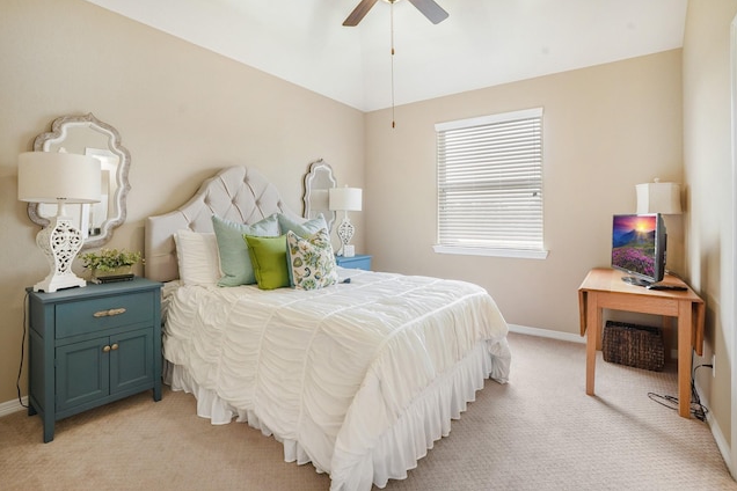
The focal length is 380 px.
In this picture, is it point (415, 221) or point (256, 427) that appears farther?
point (415, 221)

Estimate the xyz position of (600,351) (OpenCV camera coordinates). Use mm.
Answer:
(2123, 968, 3428)

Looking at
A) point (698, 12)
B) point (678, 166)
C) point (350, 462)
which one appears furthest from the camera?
point (678, 166)

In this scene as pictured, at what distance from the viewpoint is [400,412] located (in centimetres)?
167

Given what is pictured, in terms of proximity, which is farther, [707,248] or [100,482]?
[707,248]

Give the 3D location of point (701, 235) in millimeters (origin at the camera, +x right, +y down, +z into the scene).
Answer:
(2206, -66, 2481)

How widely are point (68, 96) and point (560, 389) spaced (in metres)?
3.89

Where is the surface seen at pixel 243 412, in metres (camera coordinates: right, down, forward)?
(-0.73, 0.98, 2.20)

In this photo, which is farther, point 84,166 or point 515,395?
point 515,395

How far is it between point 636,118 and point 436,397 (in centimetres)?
306

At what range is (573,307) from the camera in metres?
3.68

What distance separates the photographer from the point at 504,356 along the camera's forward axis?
2.74 metres

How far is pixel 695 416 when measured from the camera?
2282 mm

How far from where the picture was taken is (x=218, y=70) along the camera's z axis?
3.32 m

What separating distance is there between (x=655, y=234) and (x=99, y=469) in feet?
11.7

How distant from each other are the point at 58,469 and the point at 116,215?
5.24 feet

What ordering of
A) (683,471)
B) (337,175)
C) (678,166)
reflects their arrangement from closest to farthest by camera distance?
(683,471) < (678,166) < (337,175)

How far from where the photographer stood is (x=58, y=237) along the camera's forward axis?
219 cm

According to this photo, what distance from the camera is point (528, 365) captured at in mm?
3122

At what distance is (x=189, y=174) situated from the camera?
3.15 metres

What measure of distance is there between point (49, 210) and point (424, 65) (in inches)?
141

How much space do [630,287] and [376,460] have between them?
2.11 m

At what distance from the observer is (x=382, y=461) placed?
1.66m
